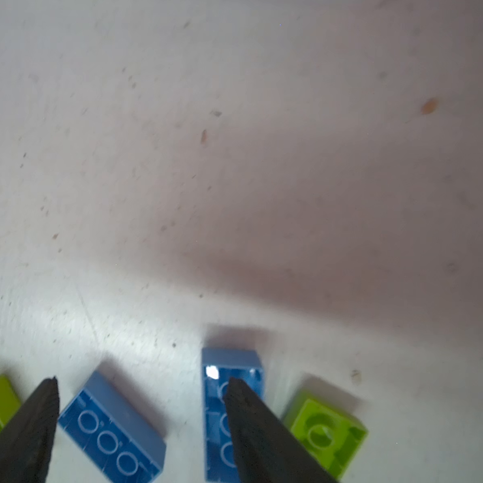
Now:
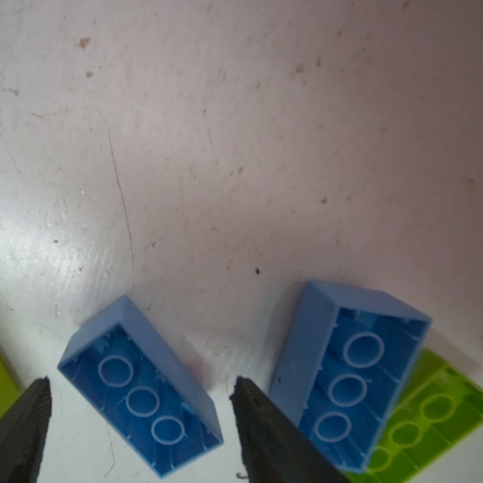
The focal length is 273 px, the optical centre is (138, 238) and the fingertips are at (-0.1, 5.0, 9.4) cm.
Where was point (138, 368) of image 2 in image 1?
[102, 419]
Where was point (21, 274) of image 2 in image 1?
[38, 363]
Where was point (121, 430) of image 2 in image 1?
[98, 464]
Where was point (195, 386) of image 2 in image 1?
[147, 431]
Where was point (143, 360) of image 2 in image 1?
[104, 413]
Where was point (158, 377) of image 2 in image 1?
[114, 425]
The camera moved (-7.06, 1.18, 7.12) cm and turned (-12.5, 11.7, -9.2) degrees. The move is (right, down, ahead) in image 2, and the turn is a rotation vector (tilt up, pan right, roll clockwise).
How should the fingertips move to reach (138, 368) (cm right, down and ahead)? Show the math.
Match in image 1: (102, 419)
Lens distortion: small
Without the rotation = (102, 419) rotated by (12.5, -11.7, 9.2) degrees = (27, 339)
Disparity in x = 27 - 138 = -111 px
Pixels from centre = 27 - 138 = -111 px
Depth = (focal length * move right - pixels from centre * move ahead) / disparity = (273 * (-7.06) - (-111) * 7.12) / (-111) = (-1927.38 - (-790.32)) / (-111) = -1137.06 / (-111) = 10.2 cm
Right of the camera ≈ 0.0 cm
Down from the camera ≈ 4.6 cm
Offset = (right, down, depth) - fingertips = (0.0, 4.6, 10.2) - (-0.1, 5.0, 9.4) = (0.1, -0.4, 0.8) cm
Would the fingertips close on that exact spot? maybe
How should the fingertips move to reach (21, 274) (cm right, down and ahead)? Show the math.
Match in image 1: (38, 363)
Lens distortion: small
Without the rotation = (38, 363) rotated by (12.5, -11.7, 9.2) degrees = (-37, 284)
Disparity in x = -37 - 21 = -58 px
Pixels from centre = -37 - 138 = -175 px
Depth = (focal length * move right - pixels from centre * move ahead) / disparity = (273 * (-7.06) - (-175) * 7.12) / (-58) = (-1927.38 - (-1246)) / (-58) = -681.38 / (-58) = 11.7 cm
Right of the camera = (x - centre x) * depth / focal length = (21 - 138) * 11.7 / 273 = -5.0 cm
Down from the camera = (y - centre y) * depth / focal length = (274 - 238) * 11.7 / 273 = 1.5 cm
Offset = (right, down, depth) - fingertips = (-5.0, 1.5, 11.7) - (-0.1, 5.0, 9.4) = (-4.9, -3.5, 2.3) cm
Would the fingertips close on that exact spot? no
